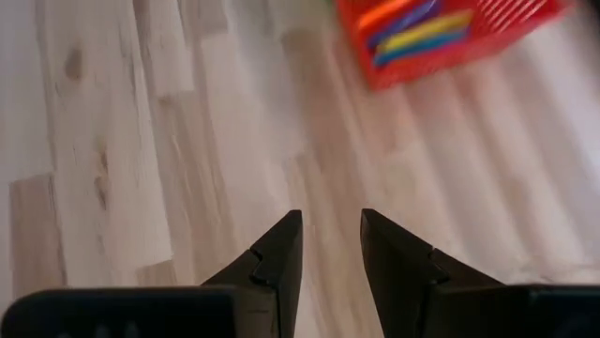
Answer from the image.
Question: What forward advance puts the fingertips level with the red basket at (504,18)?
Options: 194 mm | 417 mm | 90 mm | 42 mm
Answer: 194 mm

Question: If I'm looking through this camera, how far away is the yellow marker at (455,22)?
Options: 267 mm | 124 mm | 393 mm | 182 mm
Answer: 267 mm

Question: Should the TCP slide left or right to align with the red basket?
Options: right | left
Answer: right

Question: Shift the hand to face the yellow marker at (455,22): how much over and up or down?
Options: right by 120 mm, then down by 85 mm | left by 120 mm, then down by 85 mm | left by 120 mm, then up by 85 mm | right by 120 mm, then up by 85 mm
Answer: right by 120 mm, then up by 85 mm

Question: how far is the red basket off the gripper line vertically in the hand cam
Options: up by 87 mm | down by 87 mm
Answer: up by 87 mm

